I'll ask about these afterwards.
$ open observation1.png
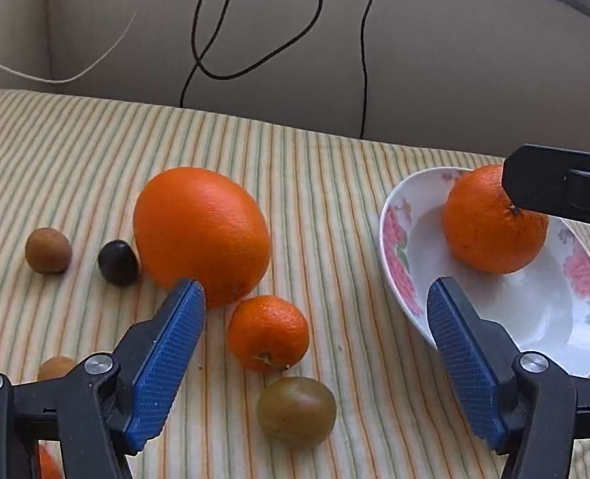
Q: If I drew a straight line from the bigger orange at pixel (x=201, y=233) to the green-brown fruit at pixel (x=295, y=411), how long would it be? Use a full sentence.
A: Taking depth into account, the bigger orange at pixel (x=201, y=233) and the green-brown fruit at pixel (x=295, y=411) are 8.5 cm apart.
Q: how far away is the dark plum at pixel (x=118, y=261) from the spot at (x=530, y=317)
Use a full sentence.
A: The distance of the spot at (x=530, y=317) from the dark plum at pixel (x=118, y=261) is about 25.3 cm.
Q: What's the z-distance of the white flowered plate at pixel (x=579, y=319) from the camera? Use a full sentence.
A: The depth of the white flowered plate at pixel (x=579, y=319) is 21.7 cm.
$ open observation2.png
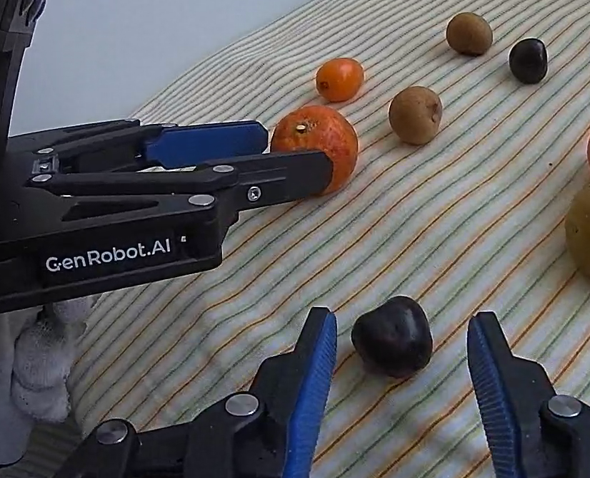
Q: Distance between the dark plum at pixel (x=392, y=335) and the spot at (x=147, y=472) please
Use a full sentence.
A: In the real scene, the dark plum at pixel (x=392, y=335) and the spot at (x=147, y=472) are separated by 8.2 cm, point to point.
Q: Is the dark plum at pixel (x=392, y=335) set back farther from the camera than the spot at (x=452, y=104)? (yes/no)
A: No.
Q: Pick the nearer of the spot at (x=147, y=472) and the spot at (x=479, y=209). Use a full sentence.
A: Weighing the spot at (x=147, y=472) against the spot at (x=479, y=209) for camera distance, the nearer is the spot at (x=147, y=472).
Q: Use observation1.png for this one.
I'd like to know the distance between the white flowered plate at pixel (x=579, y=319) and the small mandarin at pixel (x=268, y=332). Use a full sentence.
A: The real-world distance between the white flowered plate at pixel (x=579, y=319) and the small mandarin at pixel (x=268, y=332) is approximately 20.6 cm.
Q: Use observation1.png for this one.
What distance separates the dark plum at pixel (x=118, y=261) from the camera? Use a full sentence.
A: Measured from the camera, the dark plum at pixel (x=118, y=261) is 19.3 cm away.
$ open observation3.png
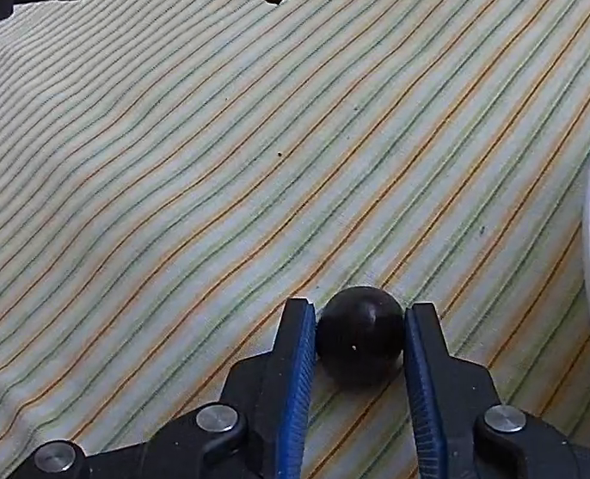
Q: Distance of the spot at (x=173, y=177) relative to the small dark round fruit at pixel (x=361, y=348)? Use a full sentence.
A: The segment joining the small dark round fruit at pixel (x=361, y=348) and the spot at (x=173, y=177) has a length of 9.6 cm.
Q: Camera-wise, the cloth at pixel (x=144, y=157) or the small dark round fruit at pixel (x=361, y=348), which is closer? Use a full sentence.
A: The cloth at pixel (x=144, y=157) and the small dark round fruit at pixel (x=361, y=348) differ in depth, and the closer of them is the small dark round fruit.
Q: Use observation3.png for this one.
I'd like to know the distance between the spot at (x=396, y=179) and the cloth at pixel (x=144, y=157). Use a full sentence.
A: Measured point to point, the spot at (x=396, y=179) and the cloth at pixel (x=144, y=157) are 9.2 cm apart.
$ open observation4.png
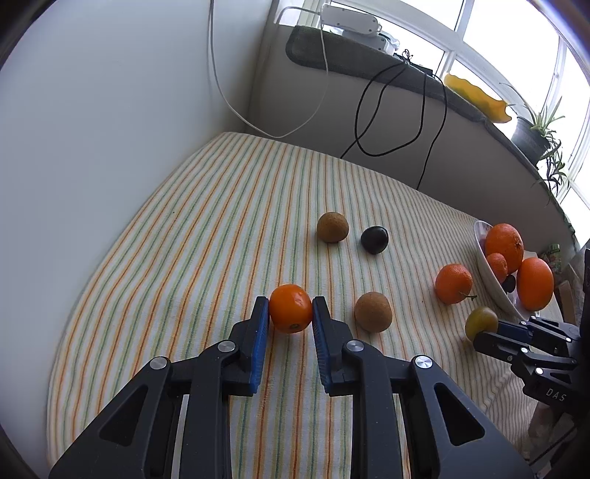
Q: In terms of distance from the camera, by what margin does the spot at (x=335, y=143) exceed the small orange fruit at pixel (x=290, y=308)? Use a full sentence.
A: Measured from the camera, the spot at (x=335, y=143) sits behind the small orange fruit at pixel (x=290, y=308) by 29.2 cm.
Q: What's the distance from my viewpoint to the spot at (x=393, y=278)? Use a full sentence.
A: The camera sees the spot at (x=393, y=278) at a depth of 17.9 cm.
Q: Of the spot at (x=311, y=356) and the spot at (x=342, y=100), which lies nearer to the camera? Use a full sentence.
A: Measured from the camera, the closer of the spot at (x=311, y=356) and the spot at (x=342, y=100) is the spot at (x=311, y=356).
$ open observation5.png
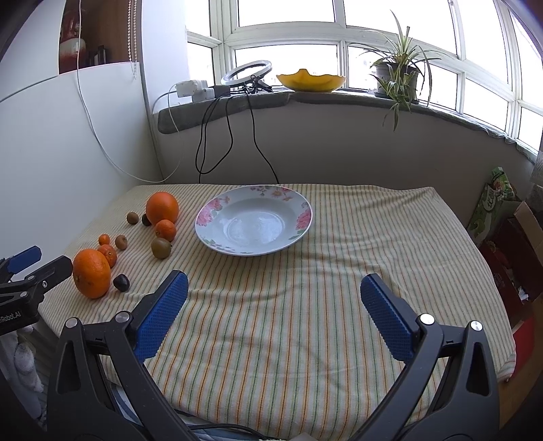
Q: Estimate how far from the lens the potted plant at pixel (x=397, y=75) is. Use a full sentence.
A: The z-distance from the camera to the potted plant at pixel (x=397, y=75) is 31.2 cm.
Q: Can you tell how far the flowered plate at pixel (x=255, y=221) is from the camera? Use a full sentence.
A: The camera sees the flowered plate at pixel (x=255, y=221) at a depth of 33.9 cm.
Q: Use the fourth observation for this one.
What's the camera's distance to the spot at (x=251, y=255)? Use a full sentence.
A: From the lens, the spot at (x=251, y=255) is about 15.9 cm away.
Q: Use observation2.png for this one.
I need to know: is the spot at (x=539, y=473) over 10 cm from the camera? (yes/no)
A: No.
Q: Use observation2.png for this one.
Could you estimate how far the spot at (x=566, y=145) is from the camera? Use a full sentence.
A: The camera is separated from the spot at (x=566, y=145) by 16.5 cm.
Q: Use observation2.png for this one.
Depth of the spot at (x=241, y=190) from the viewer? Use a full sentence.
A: Looking through the camera, the spot at (x=241, y=190) is about 13.9 cm away.
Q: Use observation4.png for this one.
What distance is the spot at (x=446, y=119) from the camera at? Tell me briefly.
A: The spot at (x=446, y=119) is at a depth of 32.1 cm.
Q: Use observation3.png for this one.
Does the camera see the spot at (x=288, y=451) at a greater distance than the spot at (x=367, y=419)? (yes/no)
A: No.
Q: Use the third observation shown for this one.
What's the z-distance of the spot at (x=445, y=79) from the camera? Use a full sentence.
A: The distance from the camera to the spot at (x=445, y=79) is 17.5 cm.
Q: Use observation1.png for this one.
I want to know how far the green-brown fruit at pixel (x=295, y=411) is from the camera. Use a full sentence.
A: The green-brown fruit at pixel (x=295, y=411) has a depth from the camera of 15.5 cm.
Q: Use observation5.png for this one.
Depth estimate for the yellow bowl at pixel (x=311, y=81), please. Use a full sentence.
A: Seen from the camera, the yellow bowl at pixel (x=311, y=81) lies at a depth of 43.5 cm.
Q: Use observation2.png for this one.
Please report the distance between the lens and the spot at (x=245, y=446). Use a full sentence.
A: The distance between the camera and the spot at (x=245, y=446) comes out to 7.6 cm.
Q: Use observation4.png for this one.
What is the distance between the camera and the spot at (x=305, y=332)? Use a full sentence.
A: The distance between the camera and the spot at (x=305, y=332) comes out to 12.9 cm.
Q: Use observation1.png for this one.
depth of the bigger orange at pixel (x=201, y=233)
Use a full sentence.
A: In camera coordinates, the bigger orange at pixel (x=201, y=233) has a depth of 17.3 cm.
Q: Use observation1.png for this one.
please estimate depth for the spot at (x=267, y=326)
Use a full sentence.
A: The image puts the spot at (x=267, y=326) at a depth of 17.0 cm.
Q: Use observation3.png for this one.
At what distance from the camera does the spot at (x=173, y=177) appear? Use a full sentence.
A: The estimated depth of the spot at (x=173, y=177) from the camera is 17.9 cm.
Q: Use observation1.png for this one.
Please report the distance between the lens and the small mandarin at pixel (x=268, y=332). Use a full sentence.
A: The small mandarin at pixel (x=268, y=332) has a depth from the camera of 16.9 cm.
